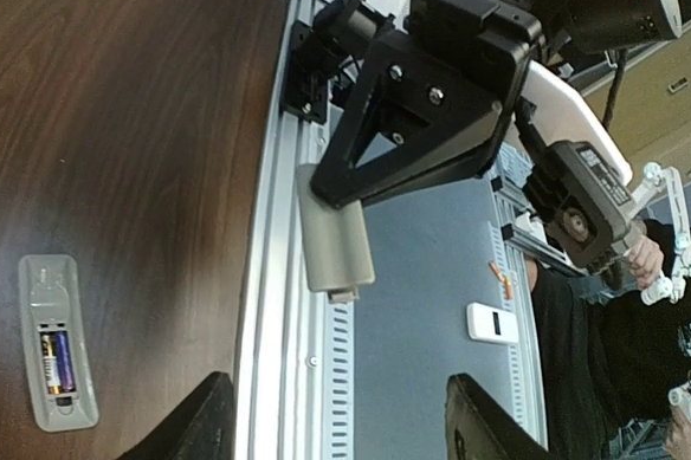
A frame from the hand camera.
Lateral shift needed to align the end effector with the blue-purple battery near (60,336)?
[A] right: 0.198 meters [B] left: 0.198 meters
B

Given the gripper's current pointing direction, how far ahead of the fingertips is the blue-purple battery near (60,336)?
[A] 0.209 meters [B] 0.096 meters
B

